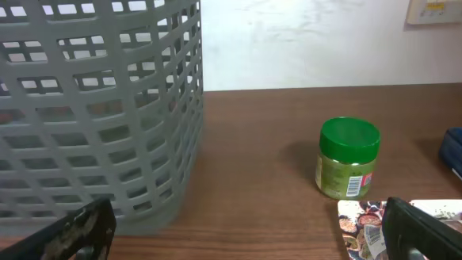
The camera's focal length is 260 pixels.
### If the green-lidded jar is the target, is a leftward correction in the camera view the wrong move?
Yes

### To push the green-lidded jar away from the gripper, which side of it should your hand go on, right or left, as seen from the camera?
Left

